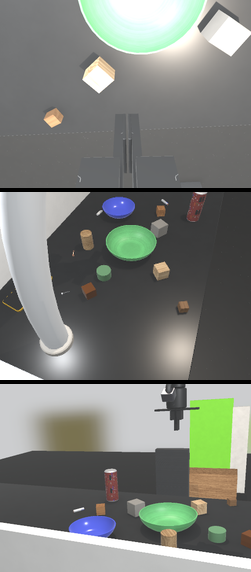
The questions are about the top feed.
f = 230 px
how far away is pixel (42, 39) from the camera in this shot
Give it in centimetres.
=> 41.4
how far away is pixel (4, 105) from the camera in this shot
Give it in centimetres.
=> 49.2
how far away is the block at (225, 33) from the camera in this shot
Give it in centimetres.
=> 36.0
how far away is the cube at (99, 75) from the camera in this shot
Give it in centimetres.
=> 40.8
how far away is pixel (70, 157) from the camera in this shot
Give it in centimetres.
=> 146.0
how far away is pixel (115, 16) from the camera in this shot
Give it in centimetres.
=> 38.4
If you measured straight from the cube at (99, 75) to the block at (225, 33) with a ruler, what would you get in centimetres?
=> 21.7
